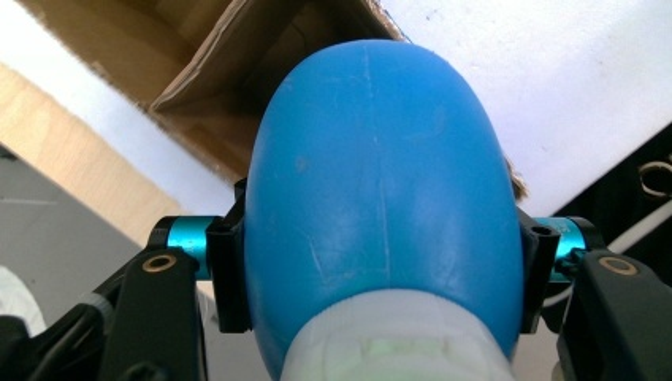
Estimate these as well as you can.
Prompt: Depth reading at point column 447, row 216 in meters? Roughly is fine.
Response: About 0.07 metres from the camera.

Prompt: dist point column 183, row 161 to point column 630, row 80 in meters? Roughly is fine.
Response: About 0.41 metres apart.

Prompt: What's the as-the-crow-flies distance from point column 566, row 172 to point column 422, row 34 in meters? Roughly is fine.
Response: Close to 0.19 metres.

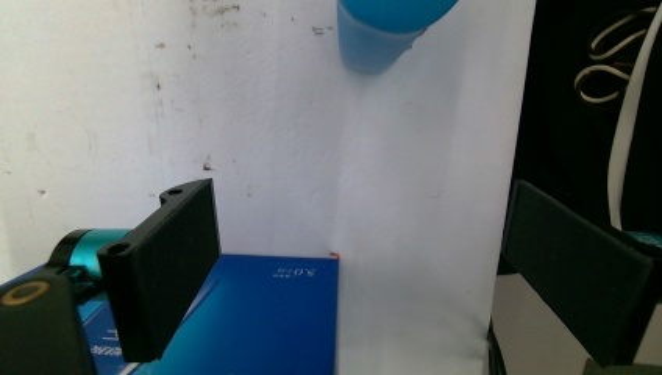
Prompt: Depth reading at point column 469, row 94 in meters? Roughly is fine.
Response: About 0.27 metres from the camera.

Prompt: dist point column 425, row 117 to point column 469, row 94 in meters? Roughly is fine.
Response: About 0.04 metres apart.

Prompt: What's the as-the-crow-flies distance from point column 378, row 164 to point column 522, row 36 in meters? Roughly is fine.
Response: Close to 0.15 metres.

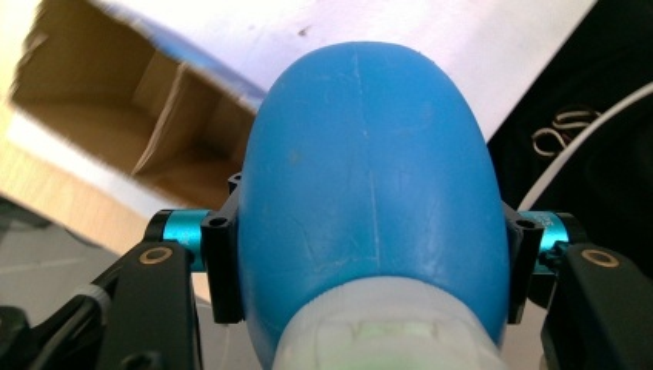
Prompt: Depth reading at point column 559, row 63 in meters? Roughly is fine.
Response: About 0.49 metres from the camera.

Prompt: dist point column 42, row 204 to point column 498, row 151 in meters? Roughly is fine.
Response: About 0.66 metres apart.

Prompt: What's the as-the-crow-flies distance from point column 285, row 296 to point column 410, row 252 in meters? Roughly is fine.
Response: Close to 0.03 metres.

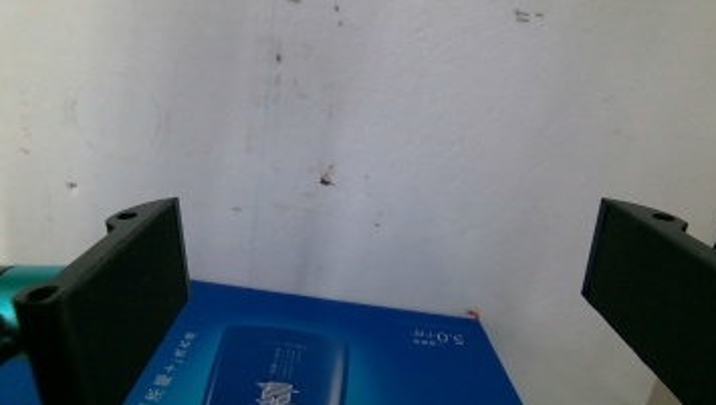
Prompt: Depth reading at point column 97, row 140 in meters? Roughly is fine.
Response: About 0.26 metres from the camera.

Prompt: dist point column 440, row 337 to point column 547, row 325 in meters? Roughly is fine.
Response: About 0.09 metres apart.

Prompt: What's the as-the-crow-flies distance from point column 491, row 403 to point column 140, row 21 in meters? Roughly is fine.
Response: Close to 0.28 metres.

